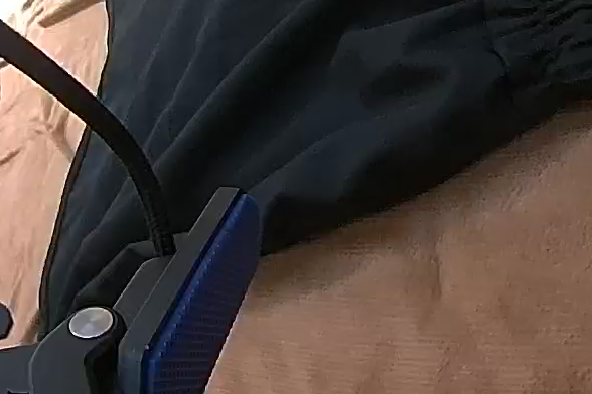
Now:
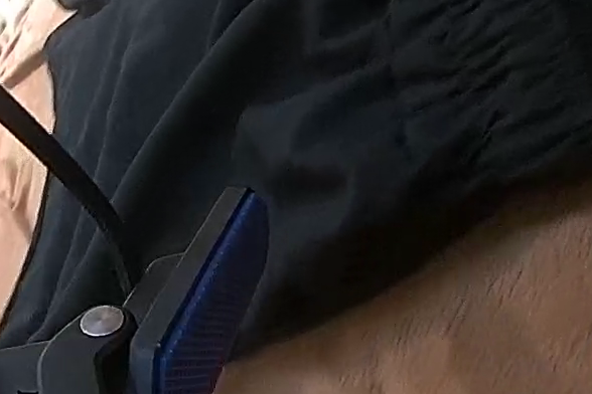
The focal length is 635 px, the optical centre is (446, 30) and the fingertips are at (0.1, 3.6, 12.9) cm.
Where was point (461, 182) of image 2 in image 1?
[533, 86]
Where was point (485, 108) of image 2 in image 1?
[556, 34]
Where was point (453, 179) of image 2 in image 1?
[527, 84]
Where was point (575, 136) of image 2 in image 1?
out of view
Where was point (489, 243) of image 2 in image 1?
[545, 141]
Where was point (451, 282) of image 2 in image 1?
[511, 170]
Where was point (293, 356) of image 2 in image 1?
[358, 237]
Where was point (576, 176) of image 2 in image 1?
out of view
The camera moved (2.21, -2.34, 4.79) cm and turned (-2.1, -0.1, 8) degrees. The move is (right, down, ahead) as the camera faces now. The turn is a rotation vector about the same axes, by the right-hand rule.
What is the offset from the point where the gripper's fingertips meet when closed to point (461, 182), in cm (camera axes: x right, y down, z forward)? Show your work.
Match in image 1: (533, 86)
Lens distortion: small
Without the rotation = (533, 86) rotated by (2.1, 0.1, -8) degrees = (539, 50)
Disparity in y = 50 − 182 = -132 px
Pixels from centre = 50 − 30 = 20 px
Depth = (focal length × move down − pixels from centre × move ahead) ÷ disparity = (635 × (-2.34) − 20 × 4.79) ÷ (-132) = (-1485.9 − 95.8) ÷ (-132) = -1581.7 ÷ (-132) = 12.0 cm
Right of the camera = (x − centre x) × depth ÷ focal length = (461 − 446) × 12.0 ÷ 635 = 0.3 cm
Down from the camera = (y − centre y) × depth ÷ focal length = (182 − 30) × 12.0 ÷ 635 = 2.9 cm
Offset = (right, down, depth) − fingertips = (0.3, 2.9, 12.0) − (0.1, 3.6, 12.9) = (0.2, -0.7, -0.9) cm
Between the fingers? yes
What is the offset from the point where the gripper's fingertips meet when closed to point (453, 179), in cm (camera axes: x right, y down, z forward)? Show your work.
Match in image 1: (527, 84)
Lens distortion: small
Without the rotation = (527, 84) rotated by (2.1, 0.1, -8) degrees = (533, 49)
Disparity in y = 49 − 179 = -130 px
Pixels from centre = 49 − 30 = 19 px
Depth = (focal length × move down − pixels from centre × move ahead) ÷ disparity = (635 × (-2.34) − 19 × 4.79) ÷ (-130) = (-1485.9 − 91.01) ÷ (-130) = -1576.91 ÷ (-130) = 12.1 cm
Right of the camera = (x − centre x) × depth ÷ focal length = (453 − 446) × 12.1 ÷ 635 = 0.1 cm
Down from the camera = (y − centre y) × depth ÷ focal length = (179 − 30) × 12.1 ÷ 635 = 2.8 cm
Offset = (right, down, depth) − fingertips = (0.1, 2.8, 12.1) − (0.1, 3.6, 12.9) = (0.0, -0.8, -0.8) cm
Between the fingers? yes
